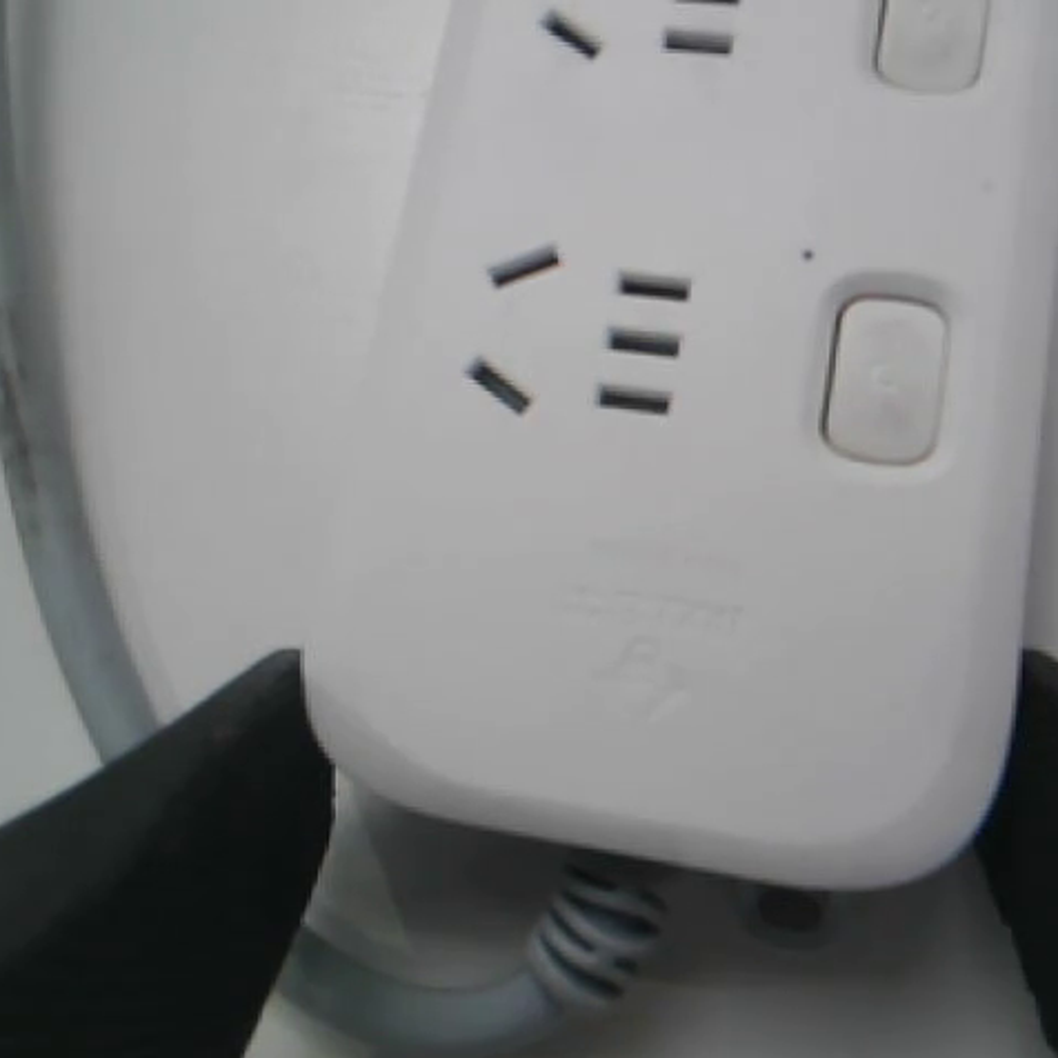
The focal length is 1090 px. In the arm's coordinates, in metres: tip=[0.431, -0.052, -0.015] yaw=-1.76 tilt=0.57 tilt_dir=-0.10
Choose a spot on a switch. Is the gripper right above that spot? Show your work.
Switch: at (890, 345)
Where the gripper would land: (666, 775)
Gap right in the image ≈ 0.022 m
Gap up in the image ≈ 0.040 m
Image right, in the arm's axes = (cos(yaw), sin(yaw)) = (cos(-1.76), sin(-1.76)) = (-0.188, -0.982)
Image up, in the arm's axes = (-sin(yaw), cos(yaw)) = (0.982, -0.188)
Move = gap right · image right + gap up · image up = 0.022 · (-0.188, -0.982) + 0.040 · (0.982, -0.188) = (0.035, -0.029) m
Goal = tip + move = (0.431, -0.052) + (0.035, -0.029) = (0.466, -0.081) m
Distance to move = √(0.035² + (-0.029)²) = 0.045 m
Lined up (within 0.02 m)? 0.045 ≥ 0.02, so no
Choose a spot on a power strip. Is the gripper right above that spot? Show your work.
Power strip: at (679, 576)
Where the gripper would land: (666, 775)
Gap right in the image ≈ 0.003 m
Gap up in the image ≈ 0.018 m
Image right, in the arm's axes = (cos(yaw), sin(yaw)) = (cos(-1.76), sin(-1.76)) = (-0.188, -0.982)
Image up, in the arm's axes = (-sin(yaw), cos(yaw)) = (0.982, -0.188)
Move = gap right · image right + gap up · image up = 0.003 · (-0.188, -0.982) + 0.018 · (0.982, -0.188) = (0.017, -0.006) m
Goal = tip + move = (0.431, -0.052) + (0.017, -0.006) = (0.448, -0.058) m
Distance to move = √(0.017² + (-0.006)²) = 0.018 m
Lined up (within 0.02 m)? 0.018 < 0.02, so yes
